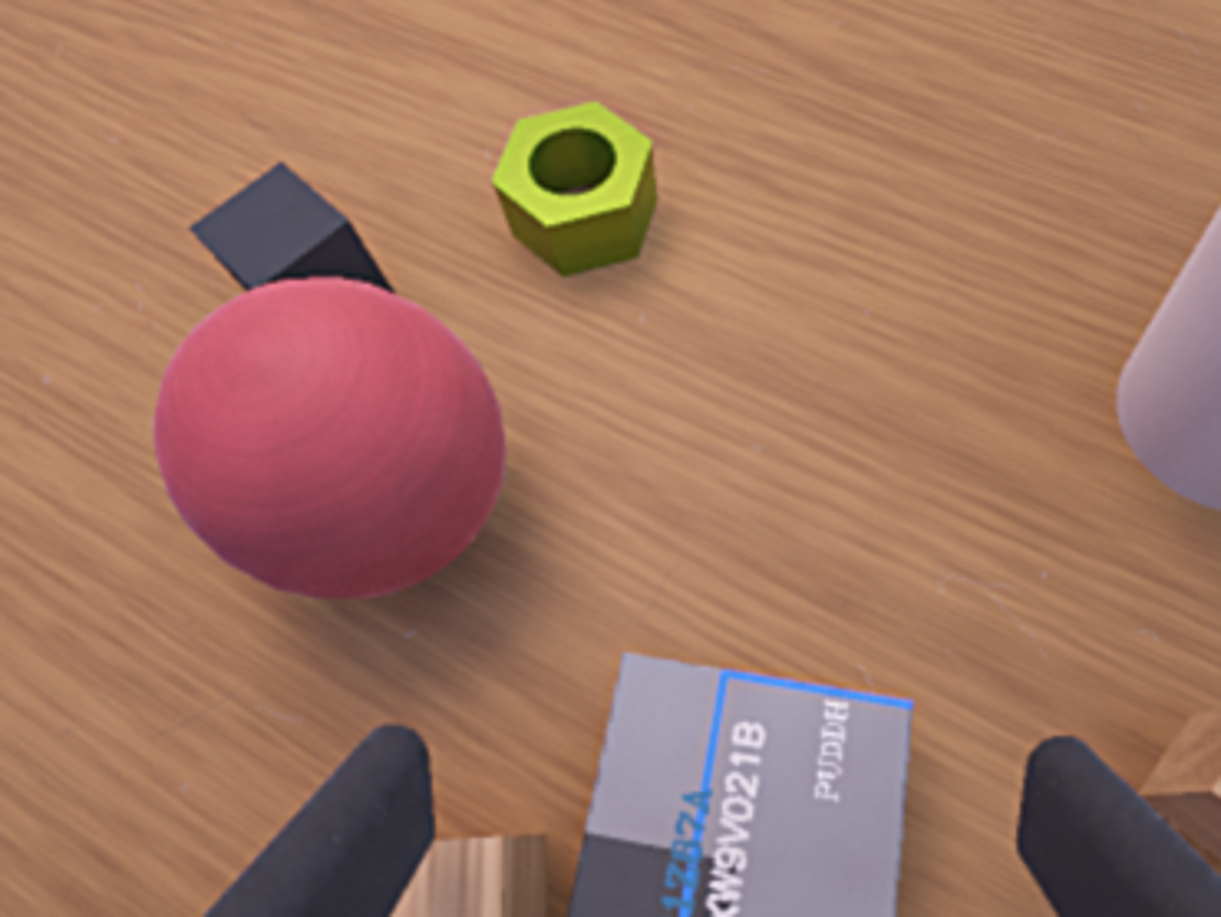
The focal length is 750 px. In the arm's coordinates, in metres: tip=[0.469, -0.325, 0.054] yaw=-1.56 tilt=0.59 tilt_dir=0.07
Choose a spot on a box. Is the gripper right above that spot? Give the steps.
Box: pixel (737, 882)
Spot straight below the gripper: (726, 797)
Offset right in the picture: about 0.002 m
Offset up in the picture: about -0.015 m
Picture right, in the arm's axes = (cos(yaw), sin(yaw)) = (cos(-1.56), sin(-1.56)) = (0.011, -1.000)
Picture up, in the arm's axes = (-sin(yaw), cos(yaw)) = (1.000, 0.011)
Move = offset right * picture right + offset up * picture up = 0.002 * (0.011, -1.000) + (-0.015) * (1.000, 0.011) = (-0.015, -0.002) m
Goal = tip + move = (0.469, -0.325) + (-0.015, -0.002) = (0.454, -0.327) m
Distance to move = sqrt((-0.015)^2 + (-0.002)^2) = 0.015 m
Lined up (within 0.02 m)? 0.015 < 0.02, so yes
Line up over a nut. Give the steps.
Nut: pixel (569, 166)
Spot straight below the gripper: (726, 797)
Offset right in the picture: about -0.047 m
Offset up in the picture: about 0.174 m
Picture right, in the arm's axes = (cos(yaw), sin(yaw)) = (cos(-1.56), sin(-1.56)) = (0.011, -1.000)
Picture up, in the arm's axes = (-sin(yaw), cos(yaw)) = (1.000, 0.011)
Move = offset right * picture right + offset up * picture up = -0.047 * (0.011, -1.000) + 0.174 * (1.000, 0.011) = (0.173, 0.049) m
Goal = tip + move = (0.469, -0.325) + (0.173, 0.049) = (0.642, -0.276) m
Distance to move = sqrt(0.173^2 + 0.049^2) = 0.180 m
Already lined up (within 0.02 m)? 0.180 >= 0.02, so no
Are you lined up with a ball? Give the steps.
Ball: pixel (328, 440)
Spot straight below the gripper: (726, 797)
Offset right in the picture: about -0.069 m
Offset up in the picture: about 0.056 m
Picture right, in the arm's axes = (cos(yaw), sin(yaw)) = (cos(-1.56), sin(-1.56)) = (0.011, -1.000)
Picture up, in the arm's axes = (-sin(yaw), cos(yaw)) = (1.000, 0.011)
Move = offset right * picture right + offset up * picture up = -0.069 * (0.011, -1.000) + 0.056 * (1.000, 0.011) = (0.055, 0.070) m
Goal = tip + move = (0.469, -0.325) + (0.055, 0.070) = (0.524, -0.255) m
Distance to move = sqrt(0.055^2 + 0.070^2) = 0.089 m
Lined up (within 0.02 m)? 0.089 >= 0.02, so no
